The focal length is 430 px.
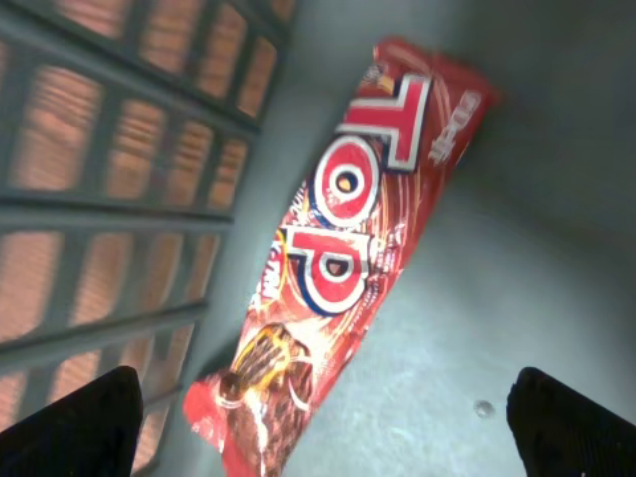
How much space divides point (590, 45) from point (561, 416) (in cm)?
12.8

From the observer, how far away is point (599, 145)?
5.66 inches

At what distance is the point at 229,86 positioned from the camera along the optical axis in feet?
0.511

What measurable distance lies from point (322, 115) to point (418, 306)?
3.22 inches

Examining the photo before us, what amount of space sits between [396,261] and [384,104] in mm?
56

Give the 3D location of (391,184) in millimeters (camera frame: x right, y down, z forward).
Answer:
(26, -19, 151)

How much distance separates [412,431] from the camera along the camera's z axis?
0.166 meters

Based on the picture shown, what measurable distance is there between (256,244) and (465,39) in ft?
0.360

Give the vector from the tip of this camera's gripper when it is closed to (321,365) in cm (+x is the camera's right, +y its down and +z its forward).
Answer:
(0.1, 1.3, 6.4)

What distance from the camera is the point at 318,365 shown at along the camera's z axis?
0.522 ft

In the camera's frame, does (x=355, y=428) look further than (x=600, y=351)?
Yes

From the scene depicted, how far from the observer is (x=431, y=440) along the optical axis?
0.164 m

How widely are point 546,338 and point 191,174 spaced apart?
0.461ft

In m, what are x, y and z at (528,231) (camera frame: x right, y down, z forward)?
(0.074, -0.003, 0.151)

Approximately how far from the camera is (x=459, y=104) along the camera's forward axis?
148mm

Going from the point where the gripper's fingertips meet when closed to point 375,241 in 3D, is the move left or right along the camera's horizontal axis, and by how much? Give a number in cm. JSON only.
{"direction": "right", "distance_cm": 2.1}

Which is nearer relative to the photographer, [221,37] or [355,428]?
[221,37]

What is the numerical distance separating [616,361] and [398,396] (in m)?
0.077

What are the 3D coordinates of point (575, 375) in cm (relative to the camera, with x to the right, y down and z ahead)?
(9.1, 4.8, 14.9)

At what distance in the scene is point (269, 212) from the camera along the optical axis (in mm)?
172

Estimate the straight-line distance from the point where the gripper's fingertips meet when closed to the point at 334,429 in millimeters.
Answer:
90

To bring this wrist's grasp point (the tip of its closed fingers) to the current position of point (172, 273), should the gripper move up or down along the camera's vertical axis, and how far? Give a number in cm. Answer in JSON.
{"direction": "up", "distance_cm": 2.0}

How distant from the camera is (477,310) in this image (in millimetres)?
157

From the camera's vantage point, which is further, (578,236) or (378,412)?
(378,412)

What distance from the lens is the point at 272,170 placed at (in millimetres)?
172
